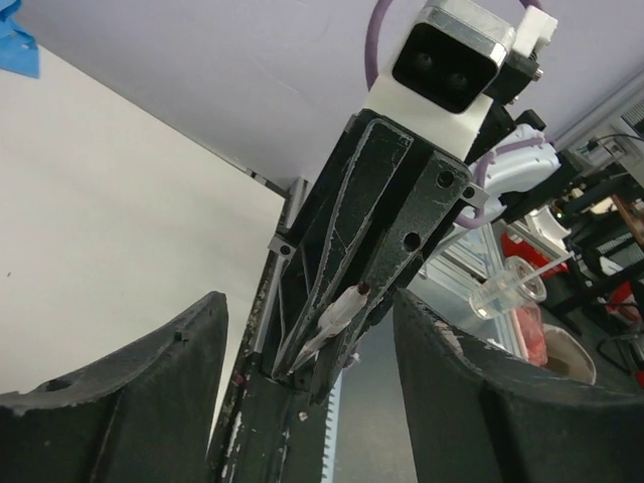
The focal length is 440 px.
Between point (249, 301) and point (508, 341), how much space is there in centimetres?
59.3

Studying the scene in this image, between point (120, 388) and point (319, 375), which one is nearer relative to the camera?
point (120, 388)

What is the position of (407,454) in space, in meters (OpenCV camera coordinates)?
(0.110, 0.275, 0.560)

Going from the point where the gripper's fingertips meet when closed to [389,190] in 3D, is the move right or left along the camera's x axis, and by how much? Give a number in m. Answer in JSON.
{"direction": "right", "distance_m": 0.036}

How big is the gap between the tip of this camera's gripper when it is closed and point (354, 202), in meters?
0.065

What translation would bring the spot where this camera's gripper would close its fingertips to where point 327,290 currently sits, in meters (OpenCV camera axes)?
(0.007, 0.002, 0.036)

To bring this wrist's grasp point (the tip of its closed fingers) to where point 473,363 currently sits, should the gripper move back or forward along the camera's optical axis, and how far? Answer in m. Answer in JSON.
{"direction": "back", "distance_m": 0.067}

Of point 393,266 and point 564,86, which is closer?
point 393,266

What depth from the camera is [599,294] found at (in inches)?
138.82

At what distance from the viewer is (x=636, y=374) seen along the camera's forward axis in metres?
3.624

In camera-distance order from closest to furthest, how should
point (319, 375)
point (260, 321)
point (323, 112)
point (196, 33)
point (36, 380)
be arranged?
point (319, 375), point (36, 380), point (260, 321), point (196, 33), point (323, 112)

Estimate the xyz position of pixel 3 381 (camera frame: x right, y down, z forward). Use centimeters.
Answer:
(-26.6, 11.7, 35.4)

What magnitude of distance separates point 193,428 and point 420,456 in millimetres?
55

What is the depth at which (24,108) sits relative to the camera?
52.9 cm

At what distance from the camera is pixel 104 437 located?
6.0 centimetres

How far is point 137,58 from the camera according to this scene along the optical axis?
681 millimetres

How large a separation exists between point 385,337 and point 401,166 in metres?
0.510

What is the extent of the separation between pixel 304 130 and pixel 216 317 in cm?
65.1

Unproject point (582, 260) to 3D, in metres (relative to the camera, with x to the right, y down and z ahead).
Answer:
(2.249, 0.161, 3.777)

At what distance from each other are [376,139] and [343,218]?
40mm

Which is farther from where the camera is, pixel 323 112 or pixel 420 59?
pixel 323 112

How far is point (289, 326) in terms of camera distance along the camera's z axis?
8.32 inches

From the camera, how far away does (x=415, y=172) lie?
0.207 m

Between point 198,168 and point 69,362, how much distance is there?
349 mm

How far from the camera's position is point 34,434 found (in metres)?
0.048

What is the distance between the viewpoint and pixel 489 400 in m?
0.061

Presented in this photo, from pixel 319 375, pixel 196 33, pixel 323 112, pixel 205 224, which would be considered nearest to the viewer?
pixel 319 375
